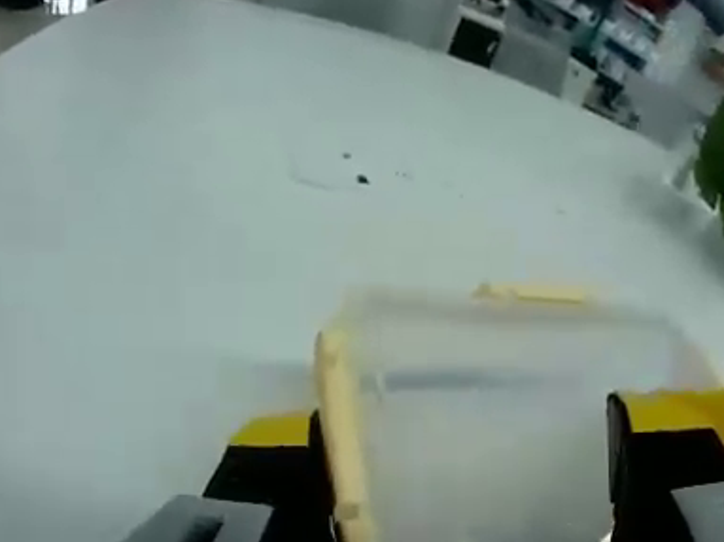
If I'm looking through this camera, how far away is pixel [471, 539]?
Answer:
4.8 inches
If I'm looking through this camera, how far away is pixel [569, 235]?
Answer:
13.2 inches
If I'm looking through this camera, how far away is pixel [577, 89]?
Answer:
91.9 inches
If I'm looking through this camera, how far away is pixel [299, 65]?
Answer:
18.3 inches
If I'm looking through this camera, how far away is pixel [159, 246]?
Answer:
8.1 inches
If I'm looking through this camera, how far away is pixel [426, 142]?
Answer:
15.3 inches
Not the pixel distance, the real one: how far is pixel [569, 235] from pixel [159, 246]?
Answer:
13.1 inches
